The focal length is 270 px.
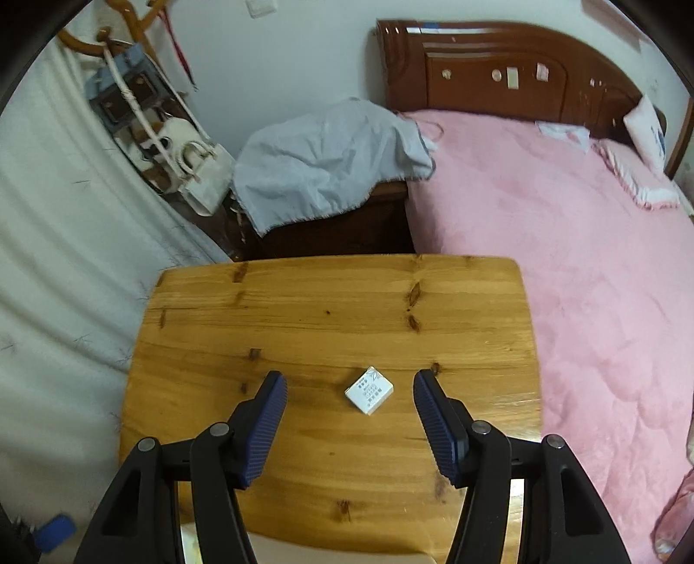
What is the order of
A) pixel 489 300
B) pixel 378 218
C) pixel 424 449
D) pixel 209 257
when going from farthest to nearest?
pixel 209 257 > pixel 378 218 > pixel 489 300 > pixel 424 449

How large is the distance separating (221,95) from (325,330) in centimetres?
99.1

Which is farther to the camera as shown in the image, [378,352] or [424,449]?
[378,352]

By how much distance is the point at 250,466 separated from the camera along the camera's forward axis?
0.205ft

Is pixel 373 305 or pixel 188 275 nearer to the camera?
pixel 373 305

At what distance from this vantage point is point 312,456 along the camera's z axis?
0.272 meters

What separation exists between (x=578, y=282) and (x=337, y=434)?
22.16 inches

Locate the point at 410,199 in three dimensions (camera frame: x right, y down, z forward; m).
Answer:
(0.160, -0.284, 0.664)

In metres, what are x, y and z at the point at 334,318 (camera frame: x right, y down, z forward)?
(-0.021, 0.016, 0.347)

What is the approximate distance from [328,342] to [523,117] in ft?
3.690

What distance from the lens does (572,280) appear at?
1.401 ft

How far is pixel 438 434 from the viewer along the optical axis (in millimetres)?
77

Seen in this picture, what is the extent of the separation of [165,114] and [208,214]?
37.0cm

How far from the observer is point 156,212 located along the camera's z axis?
581 millimetres

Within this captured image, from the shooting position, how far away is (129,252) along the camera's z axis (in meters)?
0.472

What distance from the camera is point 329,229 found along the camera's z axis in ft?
2.691

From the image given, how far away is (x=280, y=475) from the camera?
0.265 metres

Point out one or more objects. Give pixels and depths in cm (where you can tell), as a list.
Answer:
- wooden table [325,313]: 35.2 cm
- grey cloth [325,165]: 65.0 cm
- white handbag [203,173]: 62.1 cm
- white curtain [52,282]
- pink bed [585,260]
- small white box [369,390]: 26.0 cm
